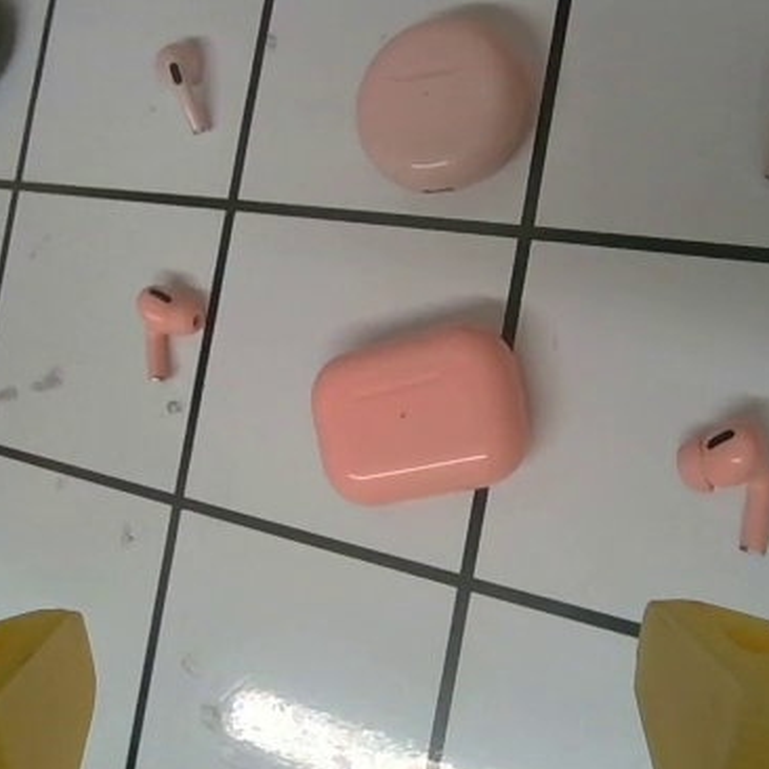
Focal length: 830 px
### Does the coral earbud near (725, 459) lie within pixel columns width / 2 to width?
yes

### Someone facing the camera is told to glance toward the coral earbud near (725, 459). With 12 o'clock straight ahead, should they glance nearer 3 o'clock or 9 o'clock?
9 o'clock

